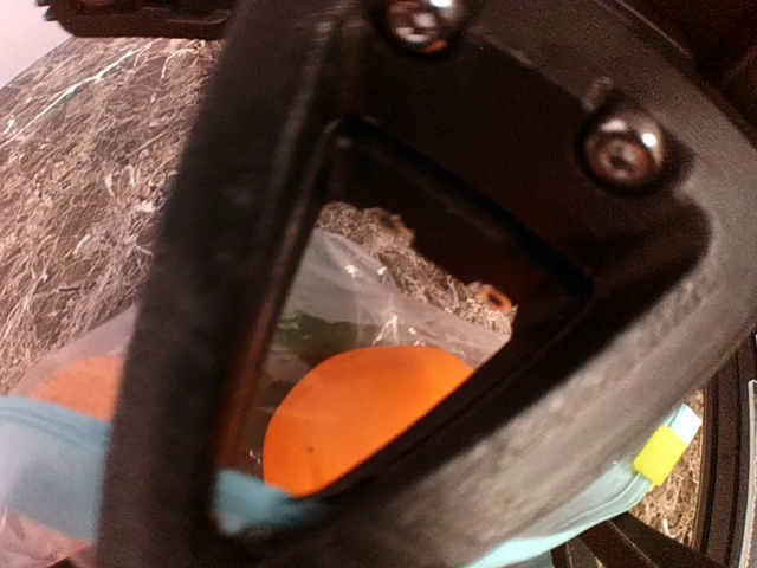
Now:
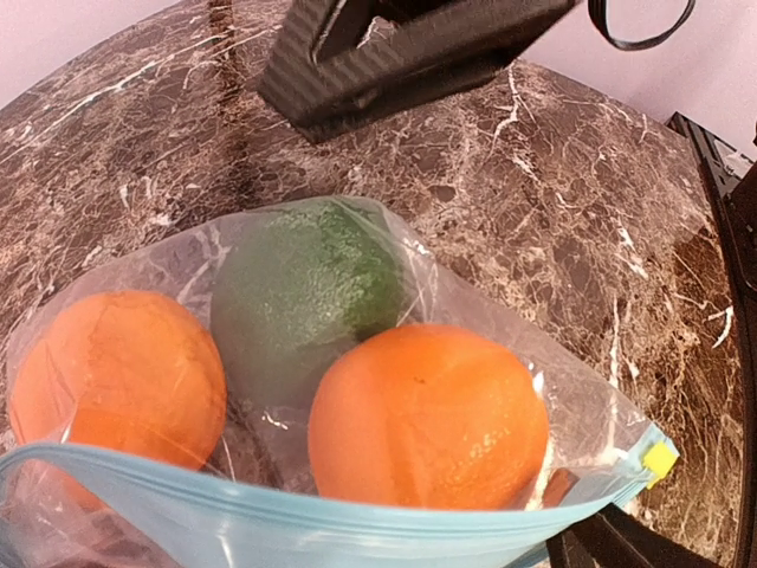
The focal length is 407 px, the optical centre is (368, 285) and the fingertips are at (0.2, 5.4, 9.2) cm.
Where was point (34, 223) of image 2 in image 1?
[24, 215]
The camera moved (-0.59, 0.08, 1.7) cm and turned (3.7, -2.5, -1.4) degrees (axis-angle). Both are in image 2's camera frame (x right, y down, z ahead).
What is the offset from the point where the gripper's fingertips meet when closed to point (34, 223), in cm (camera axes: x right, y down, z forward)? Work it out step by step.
In image 1: (24, 215)
Lens distortion: too large to triangulate
Depth ≈ 20.3 cm
Right of the camera ≈ -22.0 cm
Down from the camera ≈ -4.1 cm
From the fingertips = (right, down, depth) - fingertips = (-22.0, -4.1, 20.3) - (0.2, 5.4, 9.2) = (-22.2, -9.5, 11.1) cm
Between the fingers? no
